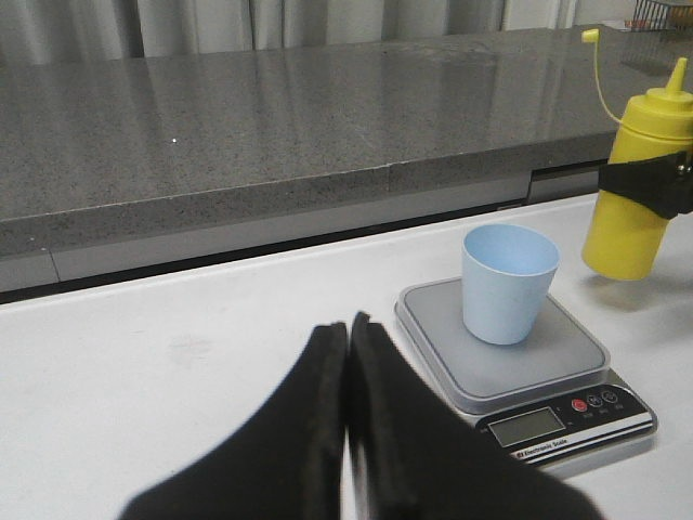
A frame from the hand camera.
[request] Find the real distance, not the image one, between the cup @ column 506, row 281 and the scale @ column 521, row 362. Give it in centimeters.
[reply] 7.6 cm.
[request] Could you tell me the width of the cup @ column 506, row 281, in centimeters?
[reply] 6.7 cm.
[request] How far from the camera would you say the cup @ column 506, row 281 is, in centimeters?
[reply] 41.2 cm.
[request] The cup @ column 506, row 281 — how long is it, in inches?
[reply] 4.0 in.
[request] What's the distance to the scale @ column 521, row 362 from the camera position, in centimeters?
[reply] 43.7 cm.
